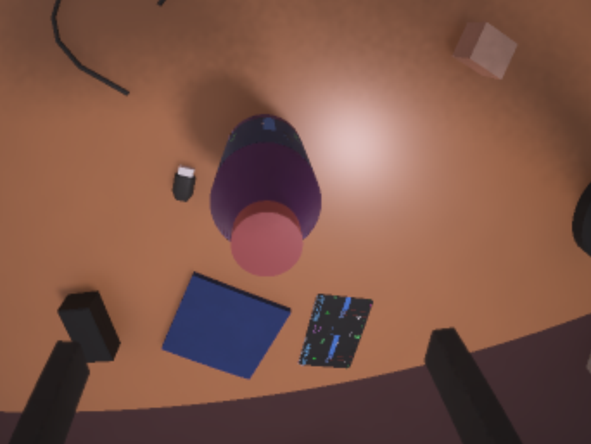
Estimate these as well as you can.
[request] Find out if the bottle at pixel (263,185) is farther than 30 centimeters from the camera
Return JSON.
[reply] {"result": false}
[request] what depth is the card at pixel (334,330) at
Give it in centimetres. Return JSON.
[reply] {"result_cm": 38.9}
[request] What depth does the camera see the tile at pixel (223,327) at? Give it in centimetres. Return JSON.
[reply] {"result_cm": 37.0}
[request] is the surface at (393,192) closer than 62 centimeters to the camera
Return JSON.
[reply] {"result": true}
